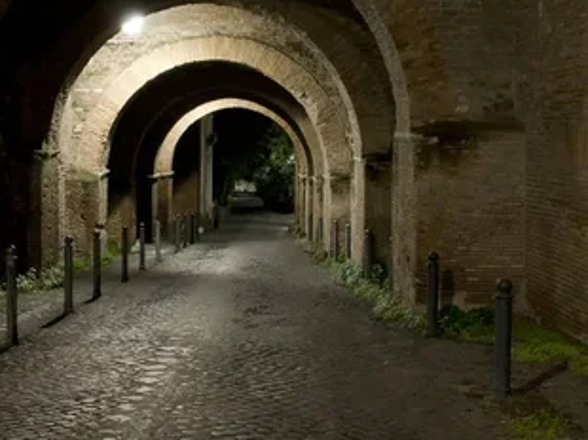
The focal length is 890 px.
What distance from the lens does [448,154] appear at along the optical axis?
9.54 meters

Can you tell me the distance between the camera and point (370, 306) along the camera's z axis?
1189cm

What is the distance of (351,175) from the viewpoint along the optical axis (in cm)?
1889

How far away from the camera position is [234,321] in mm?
10820

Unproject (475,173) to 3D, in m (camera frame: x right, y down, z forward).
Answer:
(1.90, -0.50, 9.54)

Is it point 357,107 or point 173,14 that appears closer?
point 357,107

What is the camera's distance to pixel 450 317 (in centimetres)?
963

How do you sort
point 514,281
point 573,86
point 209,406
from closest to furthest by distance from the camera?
1. point 209,406
2. point 573,86
3. point 514,281

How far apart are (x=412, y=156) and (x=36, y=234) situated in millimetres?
6942

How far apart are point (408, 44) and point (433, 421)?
14.7ft

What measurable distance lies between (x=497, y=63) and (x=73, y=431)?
232 inches

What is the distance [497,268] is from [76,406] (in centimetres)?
489

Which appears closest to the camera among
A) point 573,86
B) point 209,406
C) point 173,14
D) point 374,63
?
point 209,406

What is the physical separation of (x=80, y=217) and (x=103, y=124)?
6.37 feet

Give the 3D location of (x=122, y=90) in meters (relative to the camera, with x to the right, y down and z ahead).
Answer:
(-3.53, -2.67, 18.03)

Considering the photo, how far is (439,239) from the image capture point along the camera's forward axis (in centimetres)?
966

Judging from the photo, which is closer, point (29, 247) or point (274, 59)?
point (29, 247)

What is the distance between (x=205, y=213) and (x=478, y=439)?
84.8 ft

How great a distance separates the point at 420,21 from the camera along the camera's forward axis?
9.45m

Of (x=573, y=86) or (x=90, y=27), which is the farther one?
(x=90, y=27)

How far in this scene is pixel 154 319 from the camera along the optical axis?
10.9m

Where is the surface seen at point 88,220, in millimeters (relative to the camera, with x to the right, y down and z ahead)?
(-4091, 20, 17539)

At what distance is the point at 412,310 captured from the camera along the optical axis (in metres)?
10.1
